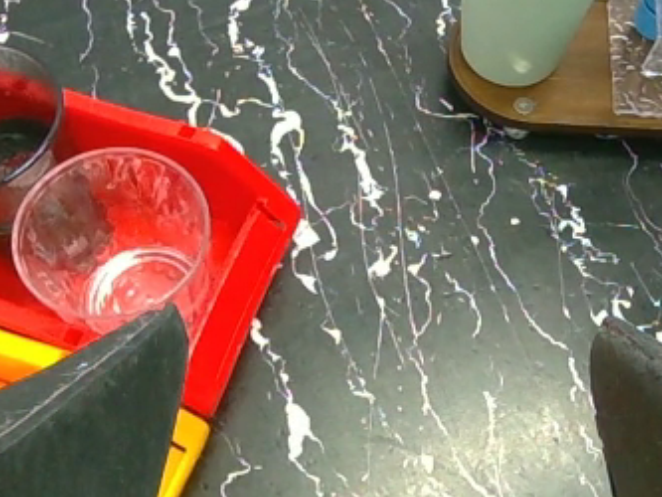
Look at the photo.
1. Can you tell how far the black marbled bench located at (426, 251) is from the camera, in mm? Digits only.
439
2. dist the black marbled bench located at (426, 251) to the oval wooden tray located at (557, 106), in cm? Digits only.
11.5
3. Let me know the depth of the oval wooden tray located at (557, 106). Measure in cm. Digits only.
44.4
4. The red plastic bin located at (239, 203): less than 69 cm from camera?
Yes
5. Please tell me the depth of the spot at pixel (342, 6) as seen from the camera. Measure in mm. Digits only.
515
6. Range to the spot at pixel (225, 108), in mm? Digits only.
485
